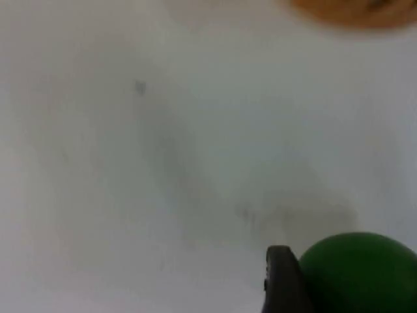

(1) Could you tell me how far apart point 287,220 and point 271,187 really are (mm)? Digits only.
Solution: 14
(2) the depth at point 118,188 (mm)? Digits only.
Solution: 141
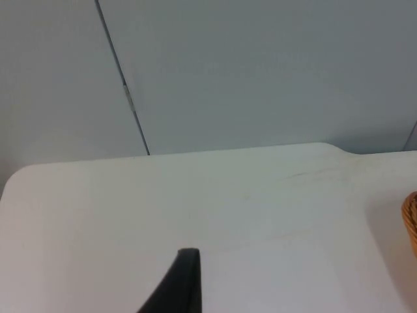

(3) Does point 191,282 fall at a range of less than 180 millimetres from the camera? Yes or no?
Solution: Yes.
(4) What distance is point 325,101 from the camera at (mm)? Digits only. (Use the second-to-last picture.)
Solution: 157
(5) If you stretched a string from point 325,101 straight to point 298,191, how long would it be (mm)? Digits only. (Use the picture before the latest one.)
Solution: 37
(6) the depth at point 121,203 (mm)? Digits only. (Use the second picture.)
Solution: 557
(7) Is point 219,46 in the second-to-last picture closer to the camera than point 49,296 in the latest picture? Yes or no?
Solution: Yes.
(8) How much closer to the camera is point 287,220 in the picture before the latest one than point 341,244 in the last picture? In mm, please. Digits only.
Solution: 348
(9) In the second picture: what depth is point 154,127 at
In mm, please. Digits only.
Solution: 557
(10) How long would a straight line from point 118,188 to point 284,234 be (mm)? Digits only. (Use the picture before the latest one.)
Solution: 65
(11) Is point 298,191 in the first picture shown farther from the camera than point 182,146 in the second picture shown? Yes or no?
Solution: No.
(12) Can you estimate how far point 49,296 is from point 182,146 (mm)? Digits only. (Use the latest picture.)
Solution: 263
